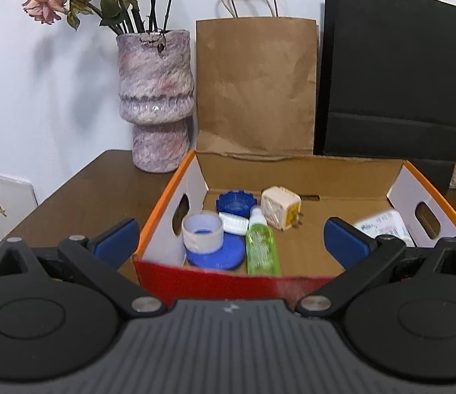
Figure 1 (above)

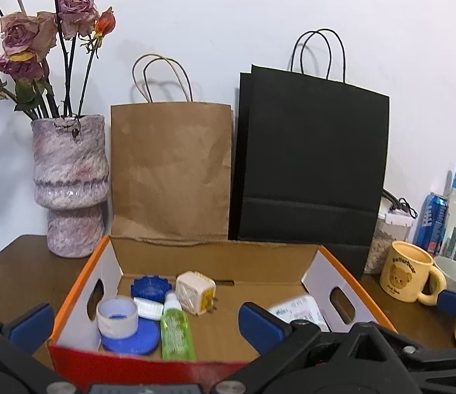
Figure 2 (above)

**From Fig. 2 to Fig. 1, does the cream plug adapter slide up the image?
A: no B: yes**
B

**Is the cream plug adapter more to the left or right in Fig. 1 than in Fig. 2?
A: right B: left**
A

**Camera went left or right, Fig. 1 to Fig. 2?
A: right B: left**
A

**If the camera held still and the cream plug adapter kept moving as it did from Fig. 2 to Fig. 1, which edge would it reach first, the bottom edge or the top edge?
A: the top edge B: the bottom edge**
A

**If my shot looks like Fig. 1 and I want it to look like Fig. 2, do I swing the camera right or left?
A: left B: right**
B

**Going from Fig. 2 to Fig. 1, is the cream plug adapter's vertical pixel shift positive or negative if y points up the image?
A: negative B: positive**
B

